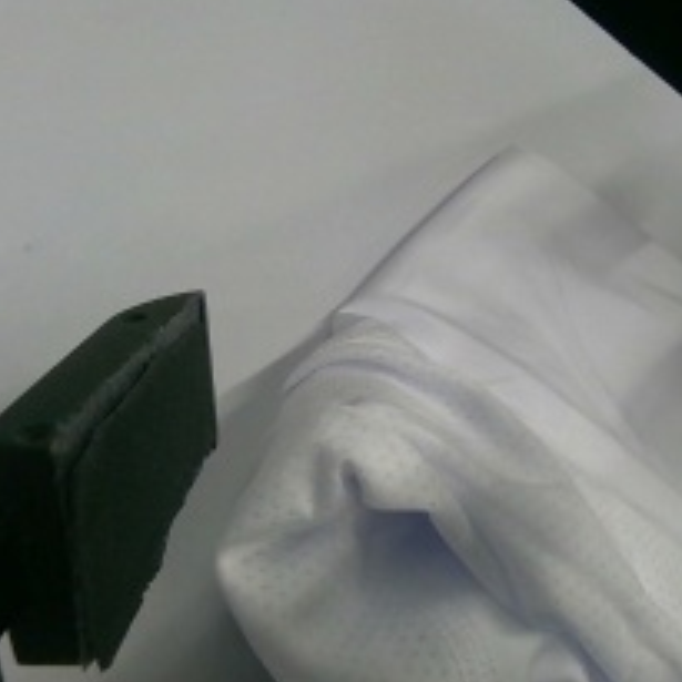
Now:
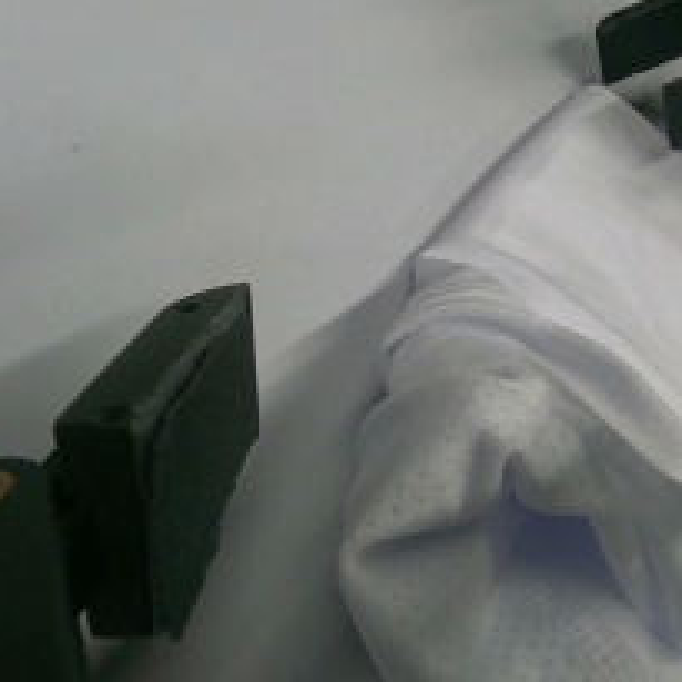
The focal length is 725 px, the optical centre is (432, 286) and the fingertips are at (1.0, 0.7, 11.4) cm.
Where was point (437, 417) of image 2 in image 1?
[291, 439]
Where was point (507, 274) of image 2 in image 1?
[410, 322]
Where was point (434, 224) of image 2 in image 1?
[355, 284]
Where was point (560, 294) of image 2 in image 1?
[464, 336]
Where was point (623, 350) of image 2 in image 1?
[521, 380]
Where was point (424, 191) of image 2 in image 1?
[345, 255]
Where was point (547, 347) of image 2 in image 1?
[416, 379]
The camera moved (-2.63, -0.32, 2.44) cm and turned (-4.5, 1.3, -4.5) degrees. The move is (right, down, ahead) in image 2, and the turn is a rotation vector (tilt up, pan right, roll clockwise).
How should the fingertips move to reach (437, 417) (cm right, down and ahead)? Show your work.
Match in image 1: (291, 439)
Lens distortion: small
Corrected for the turn = (291, 439) rotated by (4.5, -1.3, 4.5) degrees = (266, 369)
Shift in x = 266 - 437 = -171 px
Pixels from centre = 266 - 432 = -166 px
Depth = (focal length * move right - pixels from centre * move ahead) / shift = (725 * (-2.63) - (-166) * 2.44) / (-171) = (-1906.75 - (-405.04)) / (-171) = -1501.71 / (-171) = 8.8 cm
Right of the camera = (x - centre x) * depth / focal length = (437 - 432) * 8.8 / 725 = 0.1 cm
Down from the camera = (y - centre y) * depth / focal length = (417 - 286) * 8.8 / 725 = 1.6 cm
From the fingertips = (right, down, depth) - fingertips = (0.1, 1.6, 8.8) - (1.0, 0.7, 11.4) = (-0.9, 0.9, -2.6) cm
If I closed now, would that point be between the fingertips? maybe
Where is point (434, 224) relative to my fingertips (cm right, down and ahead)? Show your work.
Match in image 1: (355, 284)
Lens distortion: small
Corrected for the turn = (355, 284) rotated by (4.5, -1.3, 4.5) degrees = (341, 220)
Shift in x = 341 - 434 = -93 px
Pixels from centre = 341 - 432 = -91 px
Depth = (focal length * move right - pixels from centre * move ahead) / shift = (725 * (-2.63) - (-91) * 2.44) / (-93) = (-1906.75 - (-222.04)) / (-93) = -1684.71 / (-93) = 18.1 cm
Right of the camera = (x - centre x) * depth / focal length = (434 - 432) * 18.1 / 725 = 0.0 cm
Down from the camera = (y - centre y) * depth / focal length = (224 - 286) * 18.1 / 725 = -1.5 cm
From the fingertips = (right, down, depth) - fingertips = (0.0, -1.5, 18.1) - (1.0, 0.7, 11.4) = (-1.0, -2.2, 6.7) cm
If I closed now, would that point be between the fingertips? no
